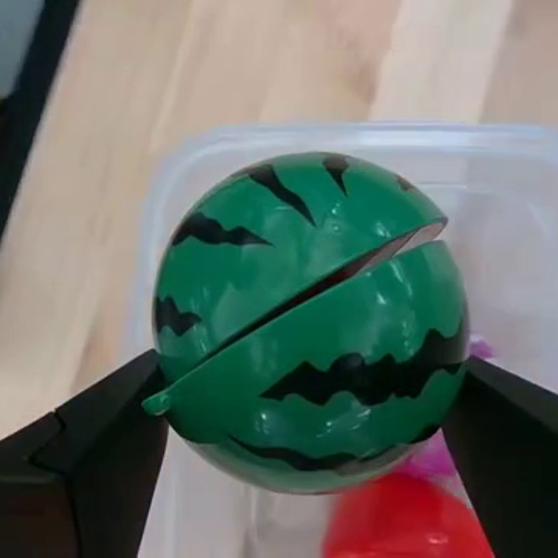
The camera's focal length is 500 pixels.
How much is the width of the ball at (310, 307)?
~2.1in
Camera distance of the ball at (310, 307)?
~3.0in
